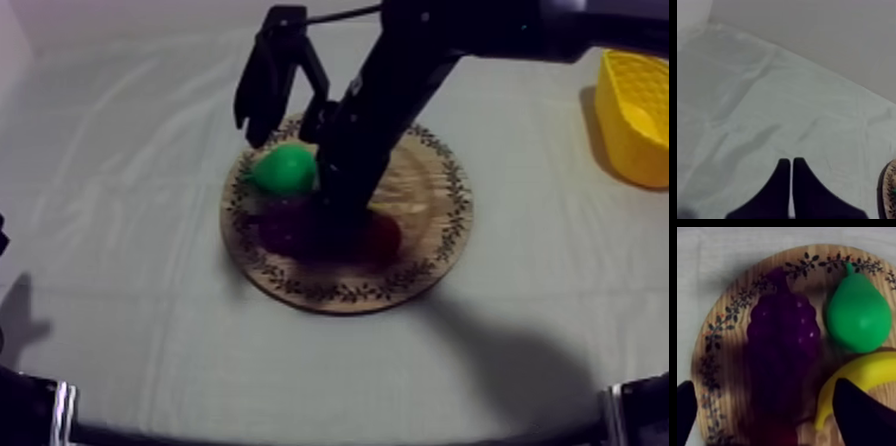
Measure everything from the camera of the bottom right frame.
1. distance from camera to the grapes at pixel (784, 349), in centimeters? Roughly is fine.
18 centimeters.
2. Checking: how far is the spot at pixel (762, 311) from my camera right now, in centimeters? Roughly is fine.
19 centimeters.
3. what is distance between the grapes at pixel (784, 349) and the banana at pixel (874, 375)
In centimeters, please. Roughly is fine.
9 centimeters.
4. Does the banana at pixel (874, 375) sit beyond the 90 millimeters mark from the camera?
Yes.
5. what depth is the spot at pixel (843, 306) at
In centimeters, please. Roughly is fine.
19 centimeters.
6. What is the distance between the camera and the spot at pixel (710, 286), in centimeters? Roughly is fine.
22 centimeters.
